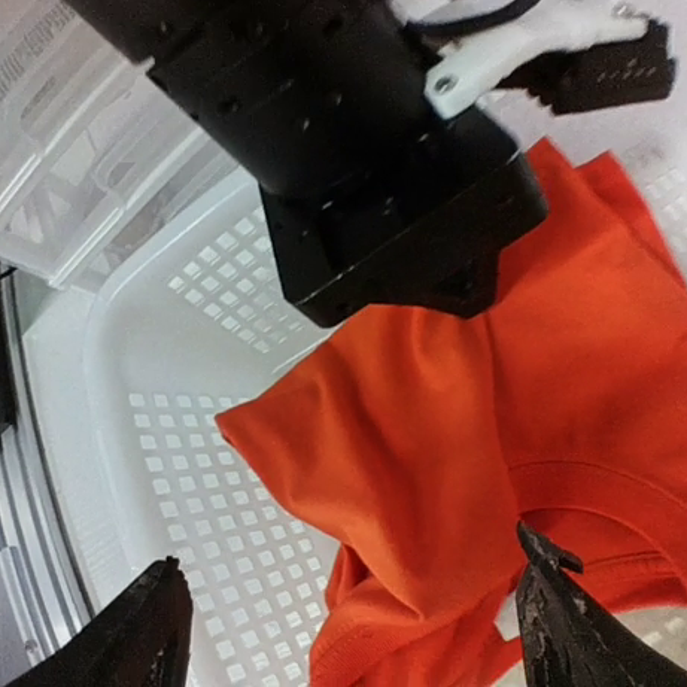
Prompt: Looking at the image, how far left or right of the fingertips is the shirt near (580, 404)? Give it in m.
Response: Right 0.091 metres

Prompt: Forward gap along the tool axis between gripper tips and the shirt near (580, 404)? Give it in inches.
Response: 3.6 inches

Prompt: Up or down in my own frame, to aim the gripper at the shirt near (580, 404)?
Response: Down

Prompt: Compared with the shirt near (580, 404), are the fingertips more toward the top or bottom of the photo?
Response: Bottom

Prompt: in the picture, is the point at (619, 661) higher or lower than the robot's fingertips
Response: Lower

